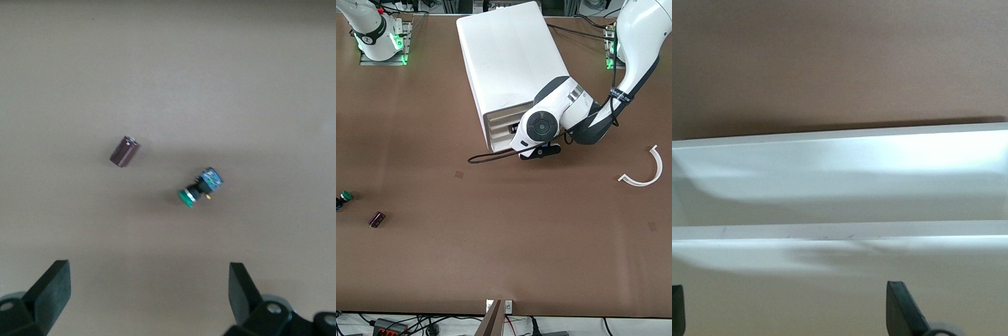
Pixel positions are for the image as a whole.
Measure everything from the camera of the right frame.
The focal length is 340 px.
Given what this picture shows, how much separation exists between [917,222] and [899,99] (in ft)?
0.289

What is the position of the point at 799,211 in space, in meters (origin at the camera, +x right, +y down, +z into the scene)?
(-0.030, 0.032, 0.248)

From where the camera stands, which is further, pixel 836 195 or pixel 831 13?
pixel 836 195

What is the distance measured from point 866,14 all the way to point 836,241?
13.1 centimetres

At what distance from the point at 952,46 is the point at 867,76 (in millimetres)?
53

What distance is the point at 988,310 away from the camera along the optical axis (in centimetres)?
19.9

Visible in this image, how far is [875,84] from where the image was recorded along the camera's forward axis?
0.741 feet

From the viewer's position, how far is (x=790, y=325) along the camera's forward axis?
8.04 inches

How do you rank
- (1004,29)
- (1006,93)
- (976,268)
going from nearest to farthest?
(976,268) < (1004,29) < (1006,93)

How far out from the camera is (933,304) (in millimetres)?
196

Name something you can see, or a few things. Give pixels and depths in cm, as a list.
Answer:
- white drawer fronts (839, 246): 17.9 cm

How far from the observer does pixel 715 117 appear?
239 mm

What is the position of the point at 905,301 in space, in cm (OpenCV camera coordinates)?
(2.5, 5.1, 13.3)

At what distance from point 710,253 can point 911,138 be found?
0.138 meters

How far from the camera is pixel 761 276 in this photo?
0.189 meters

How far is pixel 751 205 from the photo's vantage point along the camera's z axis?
24.7 centimetres

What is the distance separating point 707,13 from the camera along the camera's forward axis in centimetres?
19.8

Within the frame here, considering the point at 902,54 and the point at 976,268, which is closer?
the point at 976,268
